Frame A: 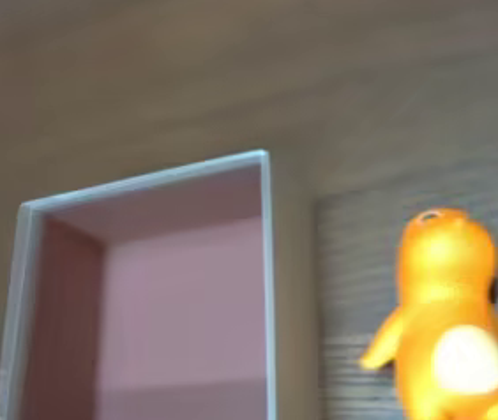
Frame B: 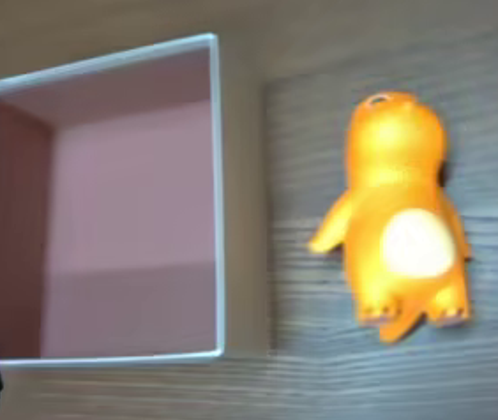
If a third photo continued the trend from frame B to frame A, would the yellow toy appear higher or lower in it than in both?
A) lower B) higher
A
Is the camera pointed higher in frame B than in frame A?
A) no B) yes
A
